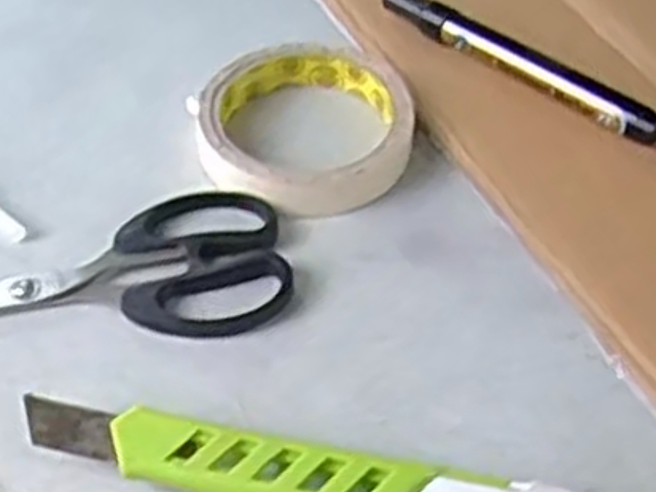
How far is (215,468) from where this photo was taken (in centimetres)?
35.5

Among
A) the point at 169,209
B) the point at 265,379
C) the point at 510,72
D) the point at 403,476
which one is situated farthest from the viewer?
the point at 510,72

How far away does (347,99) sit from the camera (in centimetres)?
50.9

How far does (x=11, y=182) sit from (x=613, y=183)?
25.0 centimetres

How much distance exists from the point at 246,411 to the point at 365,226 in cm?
10.0

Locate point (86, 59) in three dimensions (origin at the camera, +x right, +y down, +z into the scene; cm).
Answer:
(-11.3, -8.8, 51.7)

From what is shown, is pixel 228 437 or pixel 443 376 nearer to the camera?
pixel 228 437

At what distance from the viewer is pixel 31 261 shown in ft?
1.421

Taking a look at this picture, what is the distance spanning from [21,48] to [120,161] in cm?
9.5

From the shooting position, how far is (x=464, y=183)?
0.468 m

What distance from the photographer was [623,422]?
39.0 centimetres

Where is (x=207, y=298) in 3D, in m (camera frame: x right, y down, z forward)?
(-0.045, 0.020, 0.419)

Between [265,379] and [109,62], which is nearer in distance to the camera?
[265,379]

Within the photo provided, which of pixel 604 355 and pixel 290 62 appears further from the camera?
pixel 290 62

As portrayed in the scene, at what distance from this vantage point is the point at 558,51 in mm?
552

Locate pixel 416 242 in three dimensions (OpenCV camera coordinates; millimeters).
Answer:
(35, -1, 448)

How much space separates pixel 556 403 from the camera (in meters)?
0.395

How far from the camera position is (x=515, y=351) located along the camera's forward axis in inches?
16.22

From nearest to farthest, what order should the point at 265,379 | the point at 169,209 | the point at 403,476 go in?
the point at 403,476, the point at 265,379, the point at 169,209

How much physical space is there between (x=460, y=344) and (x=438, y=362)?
0.011 metres

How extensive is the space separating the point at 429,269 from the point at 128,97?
0.540 ft

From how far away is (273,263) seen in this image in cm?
42.7

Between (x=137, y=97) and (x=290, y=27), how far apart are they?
0.279ft
